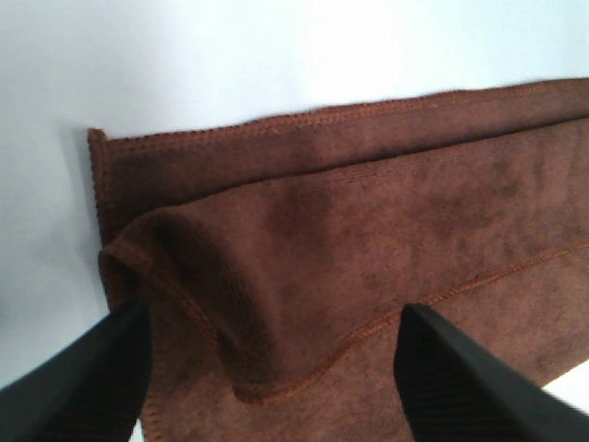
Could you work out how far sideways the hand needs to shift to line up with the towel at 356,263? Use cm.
3.2 cm right.
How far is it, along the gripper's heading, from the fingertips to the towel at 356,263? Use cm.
It's 6.7 cm.
